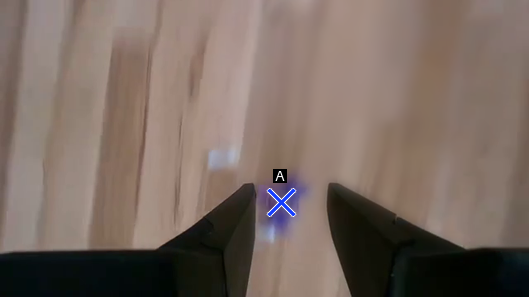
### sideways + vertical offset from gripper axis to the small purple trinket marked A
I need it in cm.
0.1 cm left and 7.1 cm down, then it's aligned.

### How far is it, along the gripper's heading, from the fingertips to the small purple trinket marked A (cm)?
10.6 cm along the approach axis.

